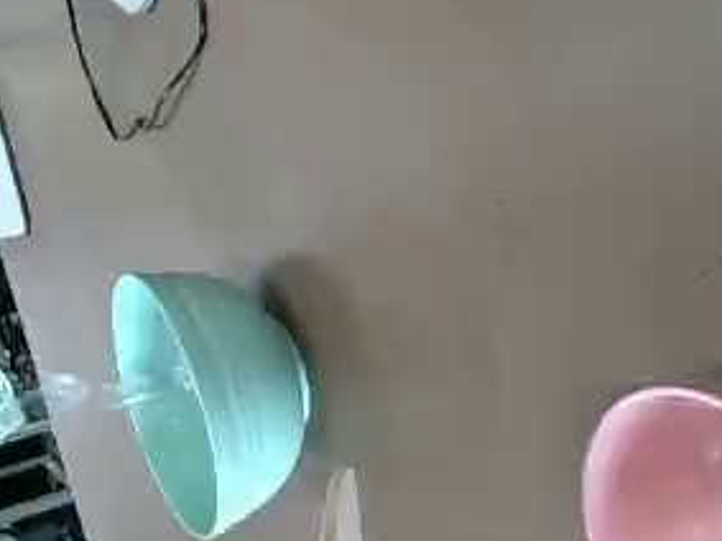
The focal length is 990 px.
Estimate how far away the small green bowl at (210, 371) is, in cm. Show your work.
True span ≈ 16.8 cm
Edges: (174, 274), (260, 506)
Span in pixels = sqrt((260 - 174)^2 + (506 - 274)^2) = 247 px
Distance = focal length * true span / span in pixels = 990 * 16.8 / 247 = 67.3 cm
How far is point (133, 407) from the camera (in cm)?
78.6
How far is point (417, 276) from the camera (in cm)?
54.3
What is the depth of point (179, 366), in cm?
78.6
